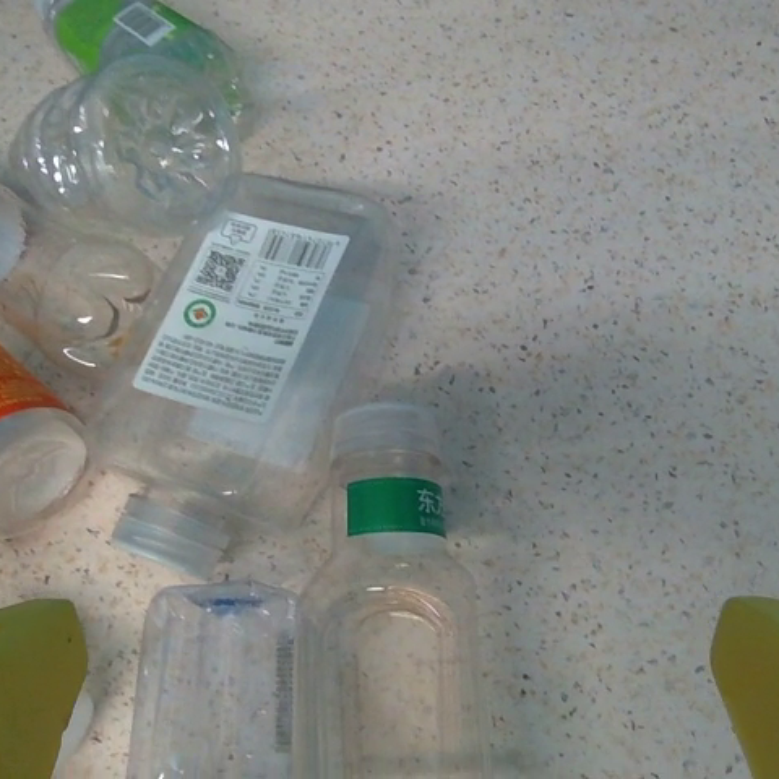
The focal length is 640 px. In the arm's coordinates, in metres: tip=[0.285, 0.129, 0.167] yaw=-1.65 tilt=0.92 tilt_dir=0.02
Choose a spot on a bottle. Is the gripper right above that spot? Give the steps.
Bottle: pixel (390, 705)
Where the gripper would land: (451, 675)
Gap right in the picture ≈ -0.023 m
Gap up in the picture ≈ -0.010 m
Picture right, in the arm's axes = (cos(yaw), sin(yaw)) = (cos(-1.65), sin(-1.65)) = (-0.079, -0.997)
Picture up, in the arm's axes = (-sin(yaw), cos(yaw)) = (0.997, -0.079)
Move = gap right · picture right + gap up · picture up = -0.023 · (-0.079, -0.997) + (-0.010) · (0.997, -0.079) = (-0.008, 0.024) m
Goal = tip + move = (0.285, 0.129) + (-0.008, 0.024) = (0.277, 0.153) m
Length of the move = √((-0.008)² + 0.024²) = 0.025 m
Lined up (within 0.02 m)? 0.025 ≥ 0.02, so no
